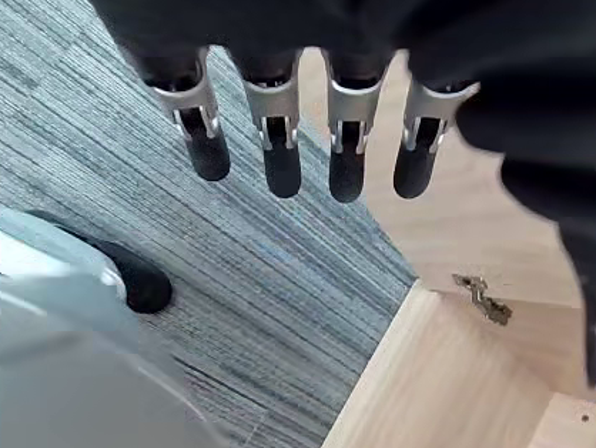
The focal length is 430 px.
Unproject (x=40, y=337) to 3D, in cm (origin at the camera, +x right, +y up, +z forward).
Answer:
(-11.2, -5.0, 19.4)

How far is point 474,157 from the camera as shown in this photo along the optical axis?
0.429 metres

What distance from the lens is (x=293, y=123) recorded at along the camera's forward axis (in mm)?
151

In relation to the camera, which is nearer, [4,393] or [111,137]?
[4,393]

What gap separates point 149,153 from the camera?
1.993 feet

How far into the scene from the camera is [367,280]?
72.1 cm

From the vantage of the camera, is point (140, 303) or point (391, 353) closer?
point (140, 303)

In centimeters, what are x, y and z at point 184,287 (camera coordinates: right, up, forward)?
(-15.6, -8.9, 60.9)

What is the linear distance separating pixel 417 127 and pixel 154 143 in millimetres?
533

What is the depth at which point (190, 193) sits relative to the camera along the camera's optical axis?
2.044ft

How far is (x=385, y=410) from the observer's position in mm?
635

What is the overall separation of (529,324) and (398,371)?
20.8 centimetres

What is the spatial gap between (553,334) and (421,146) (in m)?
0.551

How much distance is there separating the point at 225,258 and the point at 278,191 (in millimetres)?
471

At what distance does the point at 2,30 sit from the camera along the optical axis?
555 millimetres

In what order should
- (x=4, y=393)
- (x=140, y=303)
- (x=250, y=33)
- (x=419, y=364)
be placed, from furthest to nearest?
1. (x=419, y=364)
2. (x=140, y=303)
3. (x=4, y=393)
4. (x=250, y=33)

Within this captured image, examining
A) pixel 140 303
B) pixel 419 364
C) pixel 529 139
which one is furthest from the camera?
pixel 419 364

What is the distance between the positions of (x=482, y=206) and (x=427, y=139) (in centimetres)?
36.9

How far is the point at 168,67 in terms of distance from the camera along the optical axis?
100 mm

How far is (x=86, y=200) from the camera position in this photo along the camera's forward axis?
57.4 cm

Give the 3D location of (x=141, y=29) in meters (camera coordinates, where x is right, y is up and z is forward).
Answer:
(-0.024, 0.029, 0.073)

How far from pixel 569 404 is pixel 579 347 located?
0.280 m

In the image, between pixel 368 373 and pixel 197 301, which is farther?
pixel 368 373
